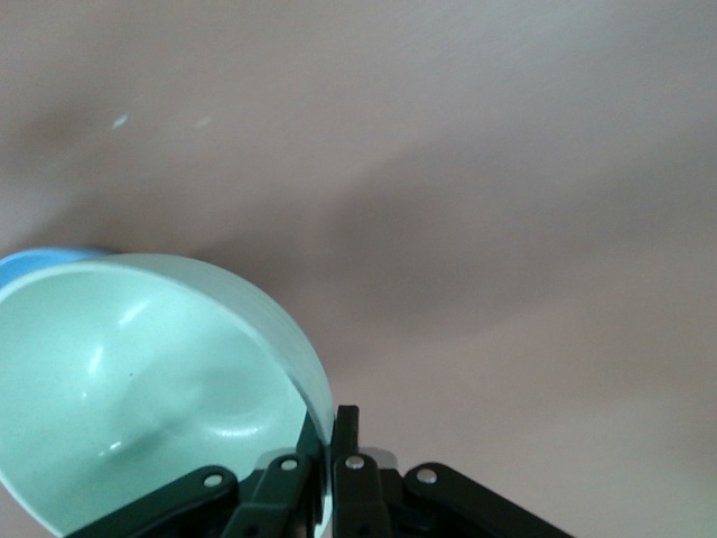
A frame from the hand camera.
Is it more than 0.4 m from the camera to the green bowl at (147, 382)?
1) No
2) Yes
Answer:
1)
